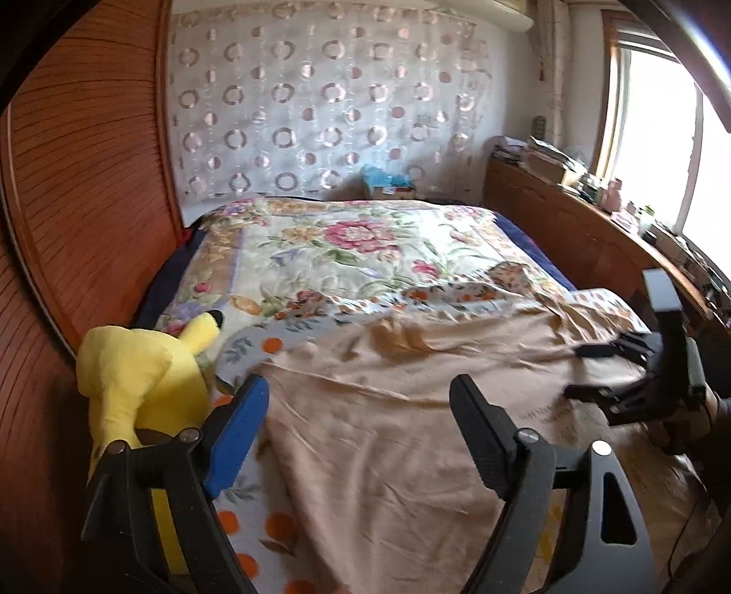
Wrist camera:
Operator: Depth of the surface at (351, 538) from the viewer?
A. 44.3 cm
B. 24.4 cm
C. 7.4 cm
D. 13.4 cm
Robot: D
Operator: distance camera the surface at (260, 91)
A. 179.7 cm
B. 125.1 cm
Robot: B
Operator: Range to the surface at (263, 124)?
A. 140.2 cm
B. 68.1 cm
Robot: A
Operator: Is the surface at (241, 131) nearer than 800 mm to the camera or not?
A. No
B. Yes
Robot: A
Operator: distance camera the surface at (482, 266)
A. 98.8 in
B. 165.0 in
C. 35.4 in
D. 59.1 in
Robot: C
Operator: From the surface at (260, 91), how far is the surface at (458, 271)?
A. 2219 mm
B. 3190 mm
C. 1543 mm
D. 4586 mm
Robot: C
